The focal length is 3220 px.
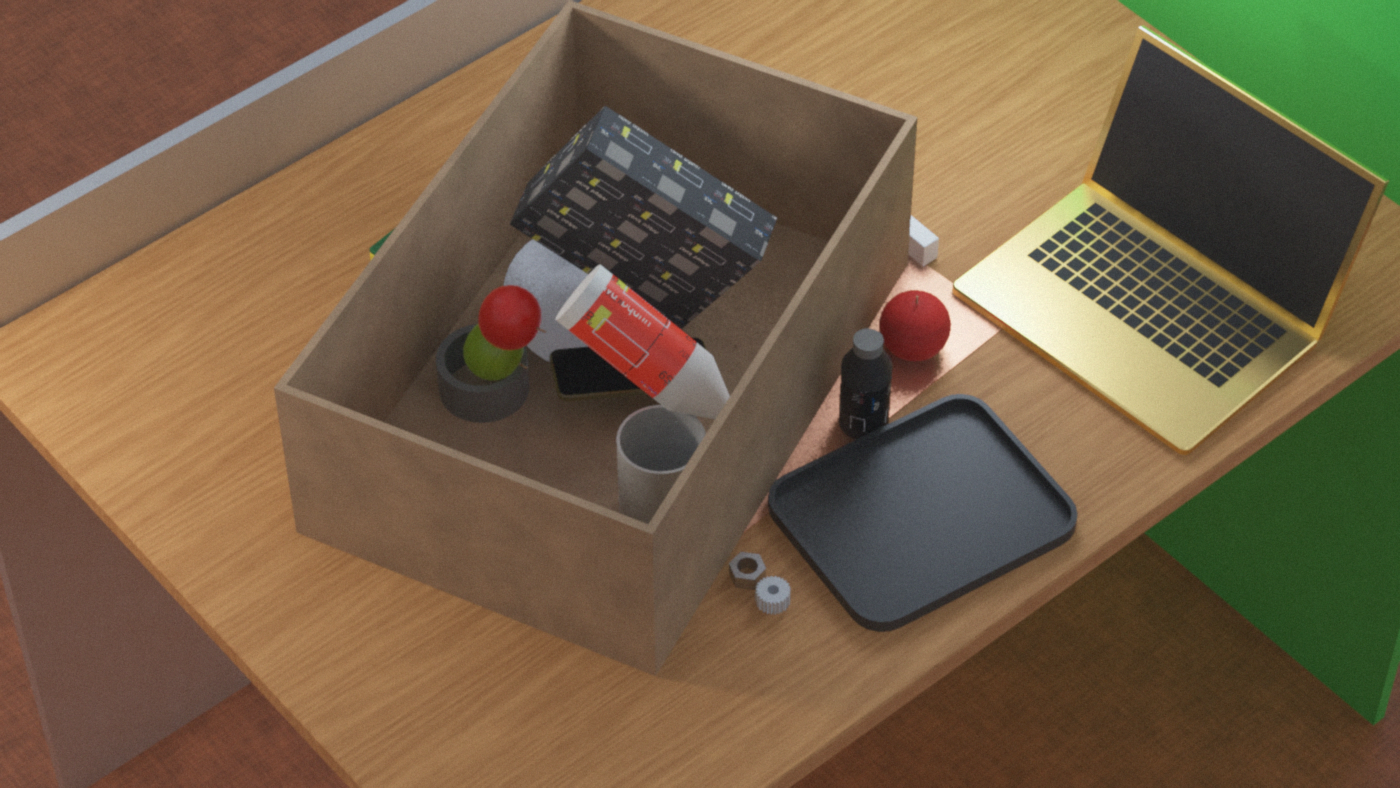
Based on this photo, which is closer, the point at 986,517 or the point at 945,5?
the point at 986,517

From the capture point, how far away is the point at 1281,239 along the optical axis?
10.984ft

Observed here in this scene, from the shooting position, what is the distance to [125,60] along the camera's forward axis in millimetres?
4860

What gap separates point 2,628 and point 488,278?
3.578 ft

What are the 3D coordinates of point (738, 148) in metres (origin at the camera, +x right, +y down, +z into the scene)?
(0.041, -0.261, 3.420)

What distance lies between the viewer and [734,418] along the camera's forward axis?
3.039 metres

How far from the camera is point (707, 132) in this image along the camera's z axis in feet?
11.236

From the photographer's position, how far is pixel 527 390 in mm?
3312

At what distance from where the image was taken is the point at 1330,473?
3857 millimetres

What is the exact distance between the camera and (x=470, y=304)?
340.1 centimetres

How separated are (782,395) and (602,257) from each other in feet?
0.838

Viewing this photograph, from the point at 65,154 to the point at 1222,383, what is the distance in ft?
6.787

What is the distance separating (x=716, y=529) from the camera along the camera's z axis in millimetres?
3111

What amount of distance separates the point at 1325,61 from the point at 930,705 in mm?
1043

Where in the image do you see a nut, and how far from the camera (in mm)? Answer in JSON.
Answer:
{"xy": [743, 563], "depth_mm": 3171}

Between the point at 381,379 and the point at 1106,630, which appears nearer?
the point at 381,379

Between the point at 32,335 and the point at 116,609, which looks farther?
the point at 116,609

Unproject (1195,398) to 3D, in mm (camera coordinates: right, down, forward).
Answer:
(508, 5, 3302)

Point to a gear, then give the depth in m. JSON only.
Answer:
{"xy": [773, 595], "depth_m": 3.132}
